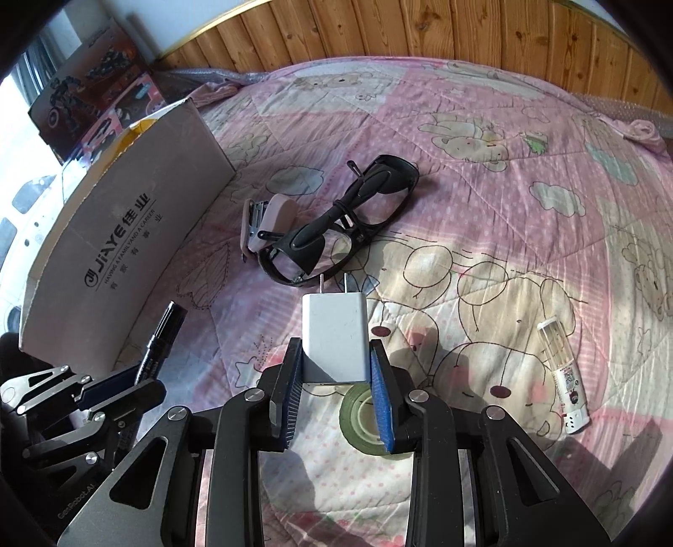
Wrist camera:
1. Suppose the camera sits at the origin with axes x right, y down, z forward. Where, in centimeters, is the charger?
(0.1, 2.6, 11.1)
